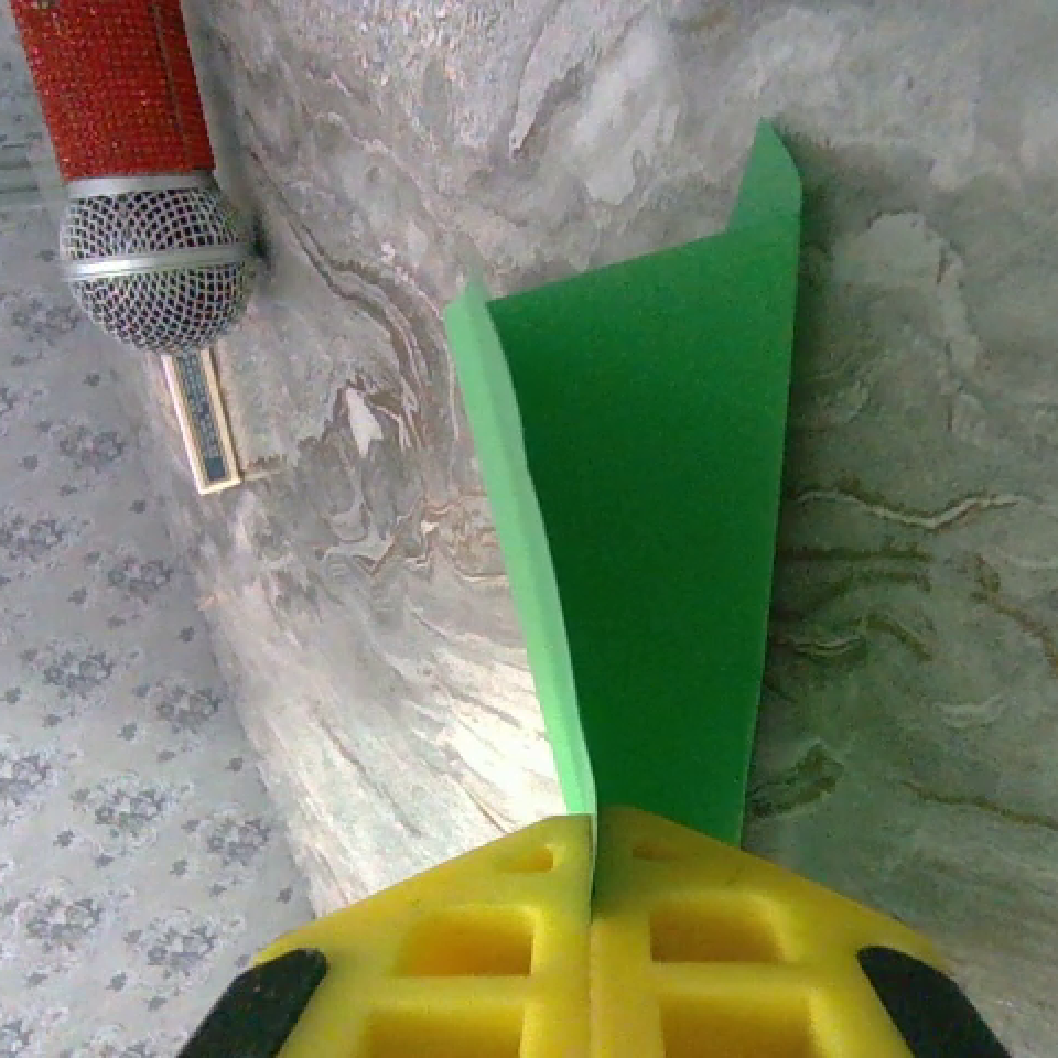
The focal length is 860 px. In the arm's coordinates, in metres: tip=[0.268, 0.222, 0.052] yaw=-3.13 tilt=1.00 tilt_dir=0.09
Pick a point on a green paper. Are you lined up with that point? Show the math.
Green paper: pixel (627, 386)
Where the gripper would land if it went straight down: (834, 723)
Gap right in the picture: about -0.017 m
Gap up in the picture: about 0.045 m
Picture right, in the arm's axes = (cos(yaw), sin(yaw)) = (cos(-3.13), sin(-3.13)) = (-1.000, -0.012)
Picture up, in the arm's axes = (-sin(yaw), cos(yaw)) = (0.012, -1.000)
Move = gap right * picture right + gap up * picture up = -0.017 * (-1.000, -0.012) + 0.045 * (0.012, -1.000) = (0.018, -0.045) m
New position = tip + move = (0.268, 0.222) + (0.018, -0.045) = (0.286, 0.177) m
Length of the move = sqrt(0.018^2 + (-0.045)^2) = 0.048 m
Lined up (within 0.02 m)? 0.048 >= 0.02, so no
